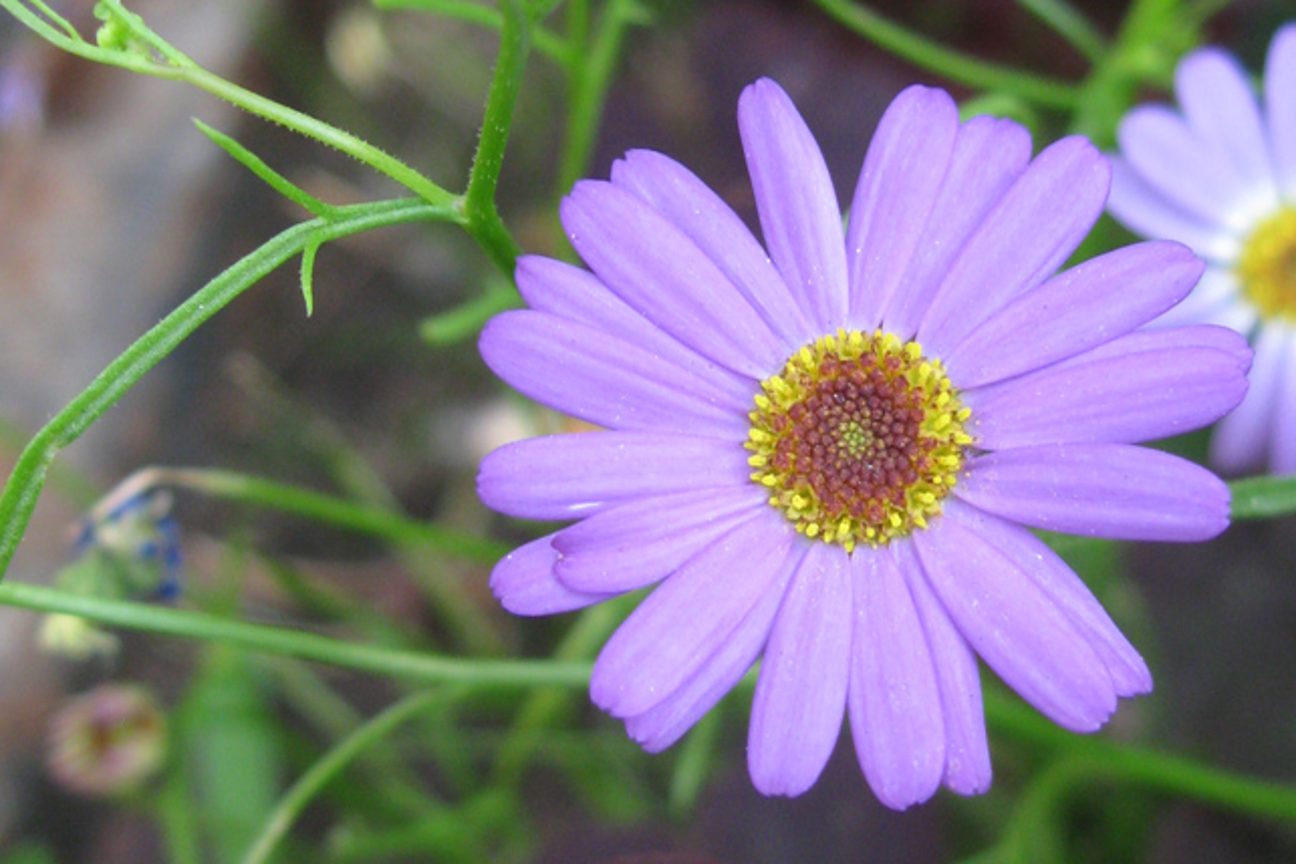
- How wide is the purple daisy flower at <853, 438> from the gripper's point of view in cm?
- Approximately 2.9 cm.
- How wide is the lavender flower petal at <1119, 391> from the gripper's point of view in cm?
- Approximately 0.4 cm.
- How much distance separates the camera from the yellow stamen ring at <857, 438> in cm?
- Approximately 9.2 cm.
